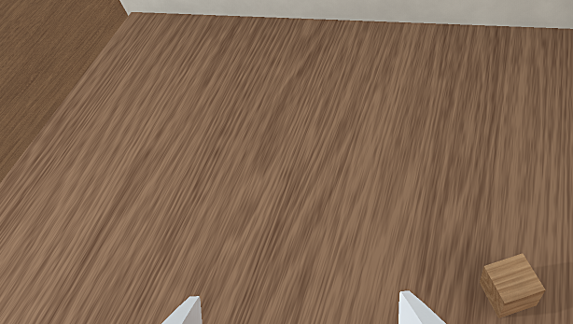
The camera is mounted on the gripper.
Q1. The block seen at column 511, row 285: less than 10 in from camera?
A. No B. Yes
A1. A

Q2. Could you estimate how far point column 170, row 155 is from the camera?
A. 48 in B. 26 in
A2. B

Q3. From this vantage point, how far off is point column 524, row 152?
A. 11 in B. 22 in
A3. B

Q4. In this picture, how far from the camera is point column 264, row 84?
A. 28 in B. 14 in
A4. A

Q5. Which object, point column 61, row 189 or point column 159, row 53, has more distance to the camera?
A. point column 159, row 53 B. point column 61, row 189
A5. A

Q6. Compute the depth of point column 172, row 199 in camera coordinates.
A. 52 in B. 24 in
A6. B

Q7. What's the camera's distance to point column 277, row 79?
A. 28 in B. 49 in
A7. A

